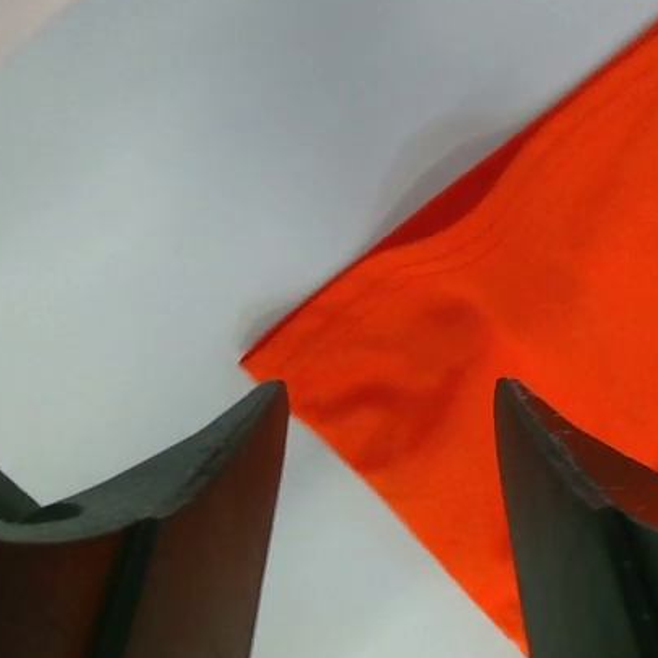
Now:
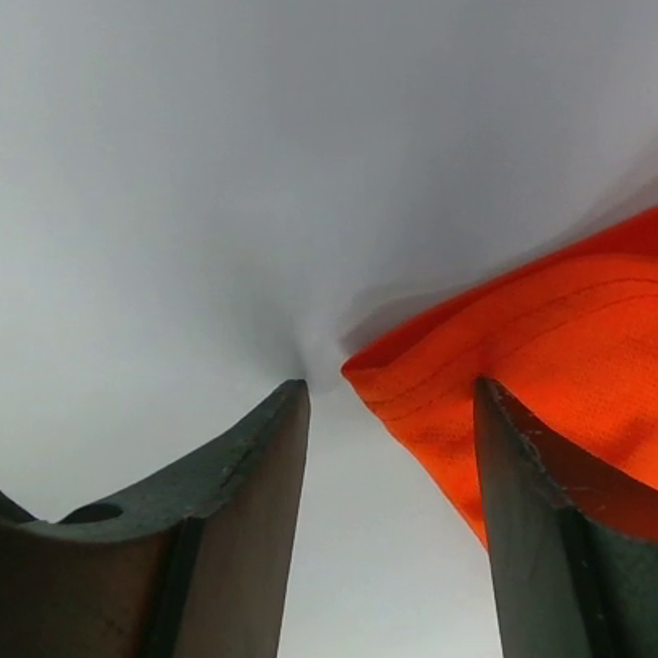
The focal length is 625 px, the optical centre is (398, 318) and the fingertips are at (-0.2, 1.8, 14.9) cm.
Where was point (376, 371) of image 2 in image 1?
[262, 362]
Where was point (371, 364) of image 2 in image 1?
[257, 357]
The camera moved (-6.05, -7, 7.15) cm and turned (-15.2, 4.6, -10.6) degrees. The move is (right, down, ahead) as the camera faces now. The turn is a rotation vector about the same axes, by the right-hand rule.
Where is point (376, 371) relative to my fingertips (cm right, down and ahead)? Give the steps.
In image 1: (262, 362)
Lens distortion: small
Corrected for the turn = (262, 362) rotated by (15.2, -4.6, 10.6) degrees = (214, 162)
Shift in y = 162 - 371 = -209 px
Pixels from centre = 162 - 318 = -156 px
Depth = (focal length · move down - pixels from centre · move ahead) / shift = (625 · (-7) - (-156) · 7.15) / (-209) = (-4375 - (-1115.4)) / (-209) = -3259.6 / (-209) = 15.6 cm
Right of the camera = (x - centre x) · depth / focal length = (376 - 398) · 15.6 / 625 = -0.5 cm
Down from the camera = (y - centre y) · depth / focal length = (371 - 318) · 15.6 / 625 = 1.3 cm
From the fingertips = (right, down, depth) - fingertips = (-0.5, 1.3, 15.6) - (-0.2, 1.8, 14.9) = (-0.3, -0.5, 0.7) cm
Would the fingertips close on that exact spot? maybe
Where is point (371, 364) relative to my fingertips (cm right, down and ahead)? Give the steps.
In image 1: (257, 357)
Lens distortion: small
Corrected for the turn = (257, 357) rotated by (15.2, -4.6, 10.6) degrees = (210, 156)
Shift in y = 156 - 364 = -208 px
Pixels from centre = 156 - 318 = -162 px
Depth = (focal length · move down - pixels from centre · move ahead) / shift = (625 · (-7) - (-162) · 7.15) / (-208) = (-4375 - (-1158.3)) / (-208) = -3216.7 / (-208) = 15.5 cm
Right of the camera = (x - centre x) · depth / focal length = (371 - 398) · 15.5 / 625 = -0.7 cm
Down from the camera = (y - centre y) · depth / focal length = (364 - 318) · 15.5 / 625 = 1.1 cm
From the fingertips = (right, down, depth) - fingertips = (-0.7, 1.1, 15.5) - (-0.2, 1.8, 14.9) = (-0.5, -0.7, 0.6) cm
Would the fingertips close on that exact spot? maybe
